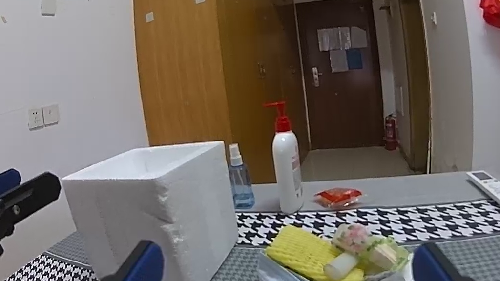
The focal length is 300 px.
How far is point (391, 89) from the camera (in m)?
3.74
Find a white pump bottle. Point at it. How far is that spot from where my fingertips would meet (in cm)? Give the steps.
Where the fingertips would meet: pixel (289, 239), depth ≈ 12.9 cm
White pump bottle: pixel (287, 167), depth ≈ 52.0 cm
Ahead = object depth - fingertip depth = 52.0 - 12.9 = 39.1 cm
Right of the fingertips ≈ -0.1 cm
Down from the fingertips ≈ -2.0 cm
Distance = √(ahead² + right² + down²) = √(39.1² + (-0.1)² + (-2.0)²) = 39.2 cm
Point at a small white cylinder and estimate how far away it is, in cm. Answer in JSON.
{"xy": [343, 267], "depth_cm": 30.2}
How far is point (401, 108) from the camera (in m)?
3.25
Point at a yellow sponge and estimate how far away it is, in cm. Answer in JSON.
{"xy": [311, 254], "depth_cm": 33.2}
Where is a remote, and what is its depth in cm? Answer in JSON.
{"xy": [499, 189], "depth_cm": 45.2}
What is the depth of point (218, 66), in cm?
154.7
